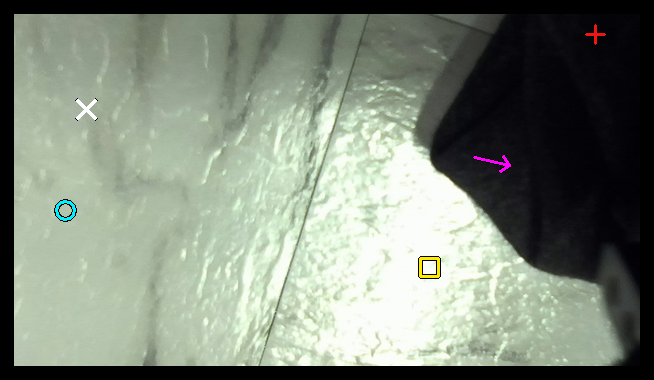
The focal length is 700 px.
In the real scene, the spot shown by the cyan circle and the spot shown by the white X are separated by 2.5 cm, point to point.
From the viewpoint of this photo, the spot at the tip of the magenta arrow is 16.7 cm away.
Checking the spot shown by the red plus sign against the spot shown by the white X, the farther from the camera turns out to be the spot shown by the white X.
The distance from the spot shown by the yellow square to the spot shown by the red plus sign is 8.2 cm.
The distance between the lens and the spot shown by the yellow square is 19.6 cm.
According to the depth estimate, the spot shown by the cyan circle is 17.1 cm from the camera.
